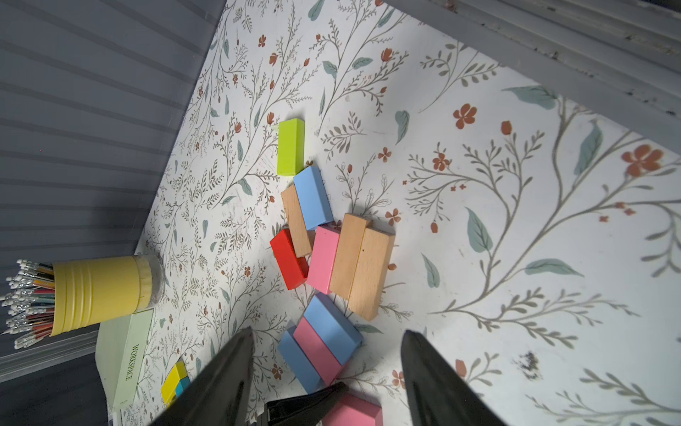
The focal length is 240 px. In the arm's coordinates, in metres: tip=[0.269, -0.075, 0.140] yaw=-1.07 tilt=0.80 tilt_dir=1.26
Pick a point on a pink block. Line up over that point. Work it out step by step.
Pink block: at (327, 366)
Going straight down, the gripper lands at: (422, 285)
Error right in the picture ~ -0.092 m
Error up in the picture ~ -0.084 m
Picture right, in the arm's axes = (cos(yaw), sin(yaw)) = (cos(-1.07), sin(-1.07)) = (0.480, -0.877)
Picture up, in the arm's axes = (-sin(yaw), cos(yaw)) = (0.877, 0.480)
Move = error right * picture right + error up * picture up = -0.092 * (0.480, -0.877) + (-0.084) * (0.877, 0.480) = (-0.118, 0.040) m
Target = tip + move = (0.269, -0.075) + (-0.118, 0.040) = (0.151, -0.035) m
Distance to move = sqrt((-0.118)**2 + 0.040**2) = 0.125 m
Lined up to begin with (within 0.02 m)? 0.125 >= 0.02, so no
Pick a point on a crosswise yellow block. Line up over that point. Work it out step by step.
Crosswise yellow block: at (292, 127)
Going straight down, the gripper lands at: (422, 285)
Error right in the picture ~ -0.136 m
Error up in the picture ~ 0.152 m
Picture right, in the arm's axes = (cos(yaw), sin(yaw)) = (cos(-1.07), sin(-1.07)) = (0.480, -0.877)
Picture up, in the arm's axes = (-sin(yaw), cos(yaw)) = (0.877, 0.480)
Move = error right * picture right + error up * picture up = -0.136 * (0.480, -0.877) + 0.152 * (0.877, 0.480) = (0.068, 0.192) m
Target = tip + move = (0.269, -0.075) + (0.068, 0.192) = (0.337, 0.117) m
Distance to move = sqrt(0.068**2 + 0.192**2) = 0.204 m
Lined up to begin with (within 0.02 m)? 0.204 >= 0.02, so no
